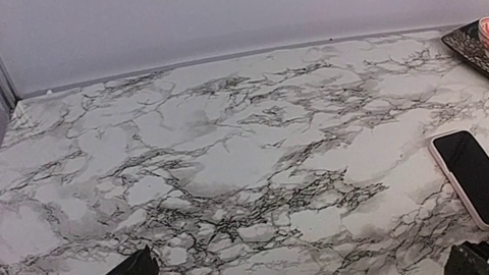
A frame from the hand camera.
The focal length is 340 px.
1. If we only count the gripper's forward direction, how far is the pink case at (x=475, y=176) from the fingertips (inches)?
~9.9 in
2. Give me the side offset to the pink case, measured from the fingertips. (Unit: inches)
right 8.9 in
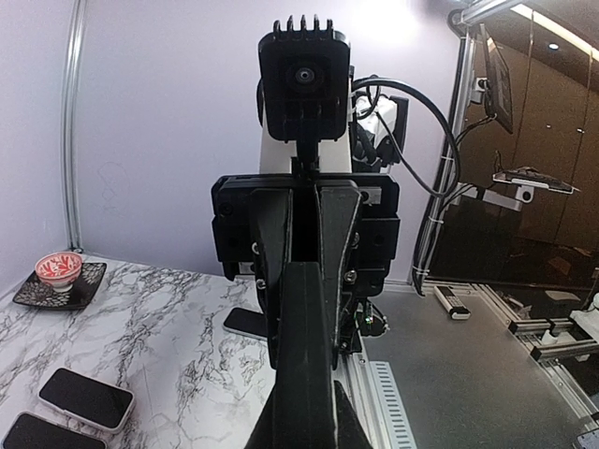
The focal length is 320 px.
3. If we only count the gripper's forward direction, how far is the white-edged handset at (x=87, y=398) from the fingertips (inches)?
~5.5 in
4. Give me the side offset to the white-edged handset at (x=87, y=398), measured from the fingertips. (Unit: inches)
left 12.2 in
